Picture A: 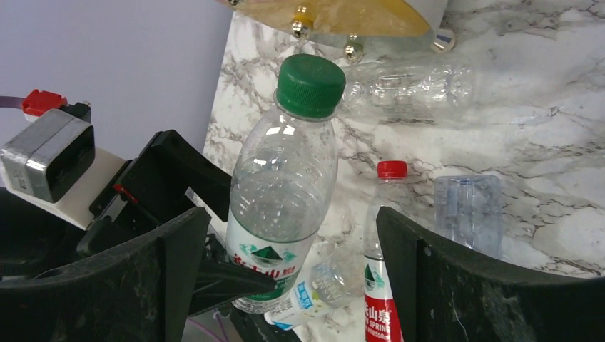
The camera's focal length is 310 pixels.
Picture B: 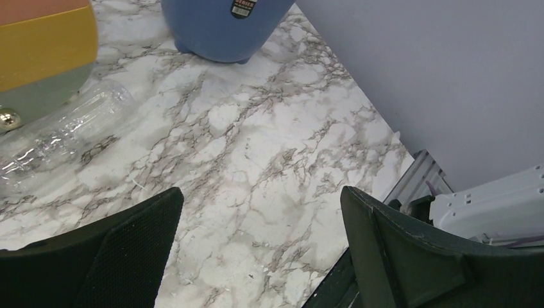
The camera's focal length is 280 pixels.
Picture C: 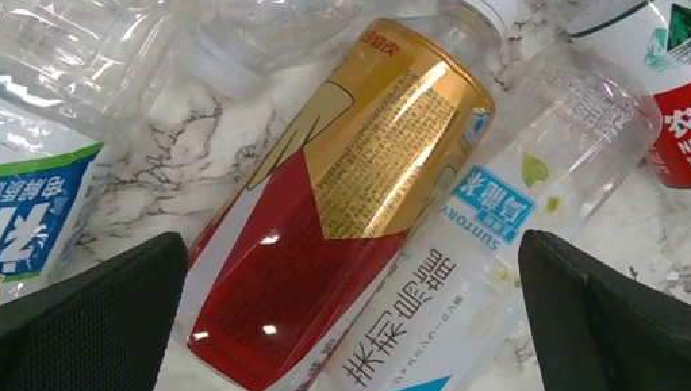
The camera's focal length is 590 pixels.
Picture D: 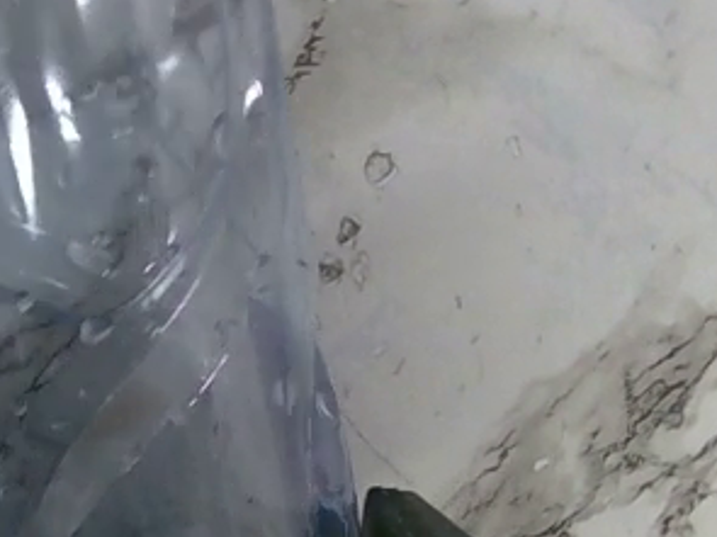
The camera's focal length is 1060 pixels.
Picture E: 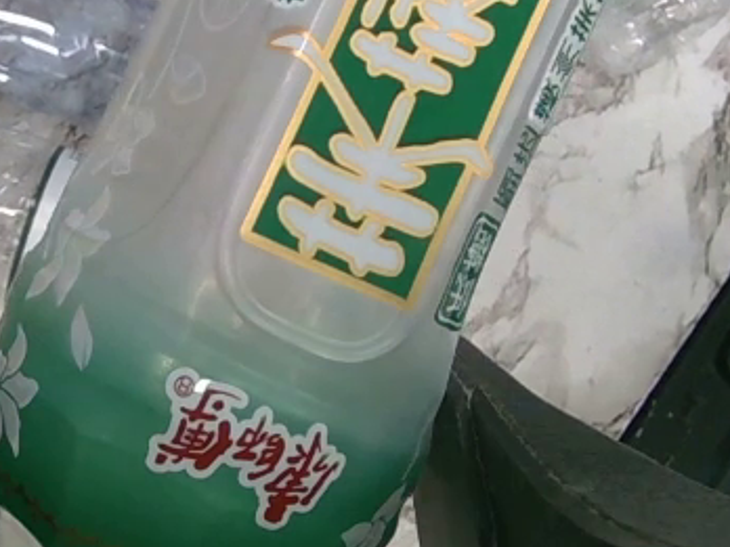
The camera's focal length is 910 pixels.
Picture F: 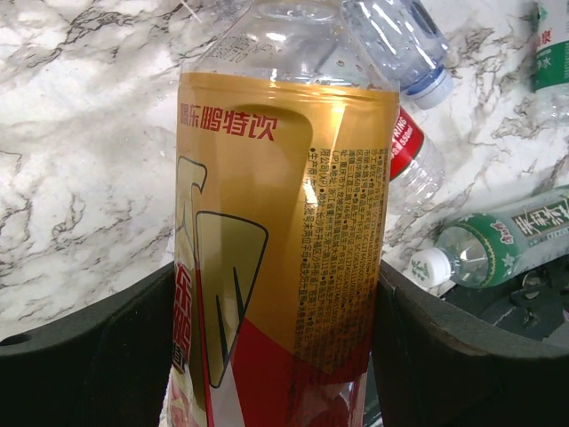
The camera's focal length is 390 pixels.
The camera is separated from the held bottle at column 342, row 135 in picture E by 10.2 cm.
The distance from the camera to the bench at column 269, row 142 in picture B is 53.0 cm.
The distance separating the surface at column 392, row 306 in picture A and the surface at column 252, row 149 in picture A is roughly 22.3 cm.
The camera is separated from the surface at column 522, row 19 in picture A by 27.9 cm.
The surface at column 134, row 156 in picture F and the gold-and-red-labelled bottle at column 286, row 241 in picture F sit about 19.0 cm from each other.
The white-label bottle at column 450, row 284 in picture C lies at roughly 22.4 cm from the camera.
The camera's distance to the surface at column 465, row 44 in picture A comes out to 31.5 cm.
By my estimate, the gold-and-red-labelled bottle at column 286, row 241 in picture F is 9.4 cm from the camera.
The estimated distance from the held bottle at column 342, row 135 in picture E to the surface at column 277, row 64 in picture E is 1.1 cm.
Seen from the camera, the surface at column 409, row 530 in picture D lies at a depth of 12.3 cm.
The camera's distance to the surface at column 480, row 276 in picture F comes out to 30.8 cm.
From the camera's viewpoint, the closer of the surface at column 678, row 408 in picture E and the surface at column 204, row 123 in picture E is the surface at column 204, row 123 in picture E.
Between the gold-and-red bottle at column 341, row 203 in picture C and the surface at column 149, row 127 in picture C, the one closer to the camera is the gold-and-red bottle at column 341, row 203 in picture C.
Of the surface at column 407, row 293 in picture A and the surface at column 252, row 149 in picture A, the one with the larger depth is the surface at column 252, row 149 in picture A.
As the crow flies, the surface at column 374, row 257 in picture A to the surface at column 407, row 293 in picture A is 21.7 cm.
